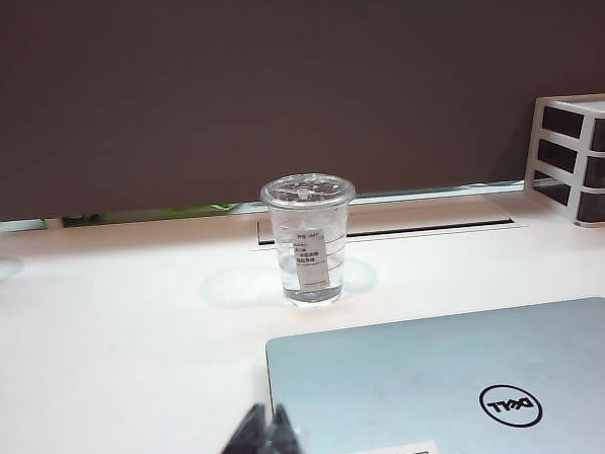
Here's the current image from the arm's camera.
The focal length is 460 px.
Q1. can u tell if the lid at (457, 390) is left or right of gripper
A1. right

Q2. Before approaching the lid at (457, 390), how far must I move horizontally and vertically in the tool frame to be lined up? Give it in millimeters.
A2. right 110 and down 175

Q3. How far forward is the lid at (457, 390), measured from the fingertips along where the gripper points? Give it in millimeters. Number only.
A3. 171

